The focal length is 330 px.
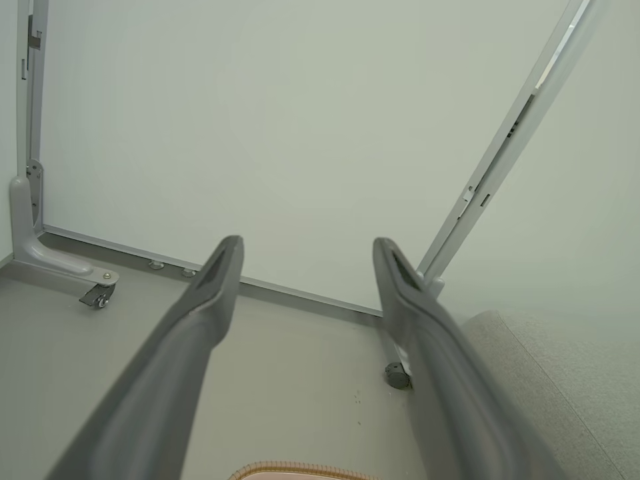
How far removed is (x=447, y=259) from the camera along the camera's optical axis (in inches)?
35.37

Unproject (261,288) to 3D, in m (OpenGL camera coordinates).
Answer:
(-0.174, -0.144, -0.964)

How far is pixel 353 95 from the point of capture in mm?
673

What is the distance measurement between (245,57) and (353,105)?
0.238 meters

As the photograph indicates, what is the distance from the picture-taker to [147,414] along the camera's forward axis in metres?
0.056

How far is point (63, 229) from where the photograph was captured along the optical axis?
732 millimetres

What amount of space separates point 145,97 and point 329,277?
60.1 centimetres

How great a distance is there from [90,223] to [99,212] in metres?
0.041

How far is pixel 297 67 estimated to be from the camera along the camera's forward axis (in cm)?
63.2

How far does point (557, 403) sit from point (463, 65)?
626 mm

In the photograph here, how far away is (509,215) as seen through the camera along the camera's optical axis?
85.4cm

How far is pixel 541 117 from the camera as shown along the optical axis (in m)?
0.743

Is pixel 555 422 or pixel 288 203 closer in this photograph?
pixel 555 422

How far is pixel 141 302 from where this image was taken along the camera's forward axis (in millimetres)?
751

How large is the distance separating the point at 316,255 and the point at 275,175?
0.773 feet

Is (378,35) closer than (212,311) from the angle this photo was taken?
No

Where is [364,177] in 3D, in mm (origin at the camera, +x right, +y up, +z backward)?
(103, 146, -762)

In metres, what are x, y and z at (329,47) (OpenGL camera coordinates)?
(0.020, 0.376, -0.623)

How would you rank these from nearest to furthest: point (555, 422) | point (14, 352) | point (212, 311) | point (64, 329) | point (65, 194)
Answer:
point (212, 311) → point (555, 422) → point (14, 352) → point (64, 329) → point (65, 194)

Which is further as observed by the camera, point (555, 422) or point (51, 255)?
point (51, 255)

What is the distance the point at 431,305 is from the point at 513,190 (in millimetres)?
875

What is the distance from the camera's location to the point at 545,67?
2.275ft

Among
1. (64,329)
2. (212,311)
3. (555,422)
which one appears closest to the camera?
(212,311)
